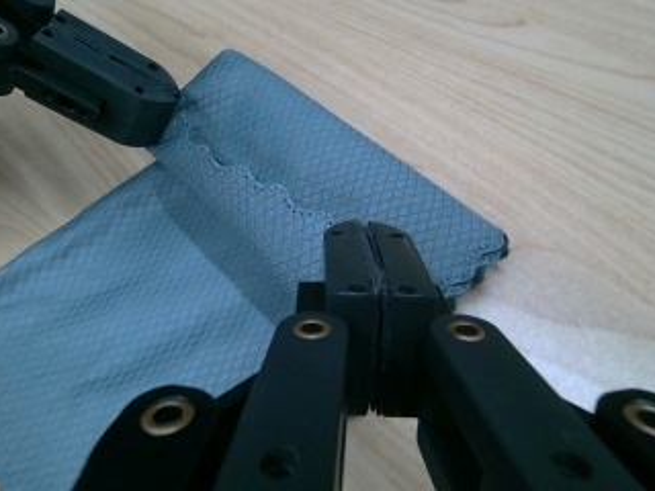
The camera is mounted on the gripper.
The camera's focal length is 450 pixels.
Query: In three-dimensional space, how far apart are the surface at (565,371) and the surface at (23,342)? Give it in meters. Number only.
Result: 0.159
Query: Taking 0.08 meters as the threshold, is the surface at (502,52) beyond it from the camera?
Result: Yes.
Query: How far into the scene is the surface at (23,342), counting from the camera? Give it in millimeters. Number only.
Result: 134
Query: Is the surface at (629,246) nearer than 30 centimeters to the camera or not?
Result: Yes.
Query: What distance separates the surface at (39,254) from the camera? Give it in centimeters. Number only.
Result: 15.4
